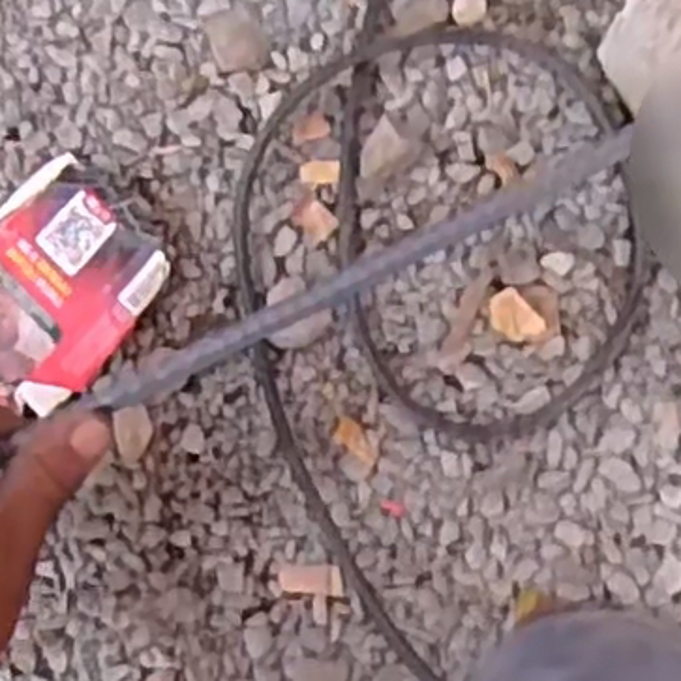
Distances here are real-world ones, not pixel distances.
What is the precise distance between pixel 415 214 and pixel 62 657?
0.757 feet

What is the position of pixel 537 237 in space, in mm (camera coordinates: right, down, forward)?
(79, -42, 481)

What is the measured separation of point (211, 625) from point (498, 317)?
17.0 centimetres

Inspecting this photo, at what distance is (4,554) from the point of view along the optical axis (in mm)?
389

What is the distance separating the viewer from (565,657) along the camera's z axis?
17.06 inches

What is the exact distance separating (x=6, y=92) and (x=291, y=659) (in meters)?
0.26

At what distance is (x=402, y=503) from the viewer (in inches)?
19.13

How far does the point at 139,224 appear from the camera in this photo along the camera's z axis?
47.9 centimetres

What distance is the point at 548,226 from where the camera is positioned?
47.8 centimetres

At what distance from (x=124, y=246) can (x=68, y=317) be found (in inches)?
1.53

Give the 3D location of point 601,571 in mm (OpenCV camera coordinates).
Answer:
(102, 90, 481)

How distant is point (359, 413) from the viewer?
489mm

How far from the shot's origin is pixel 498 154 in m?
0.48

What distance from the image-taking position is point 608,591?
480 millimetres

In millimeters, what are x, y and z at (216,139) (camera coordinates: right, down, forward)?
(-52, -84, 495)

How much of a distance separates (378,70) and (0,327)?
0.621 ft

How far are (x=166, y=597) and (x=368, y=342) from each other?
132 millimetres

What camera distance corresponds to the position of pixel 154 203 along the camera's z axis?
495 mm
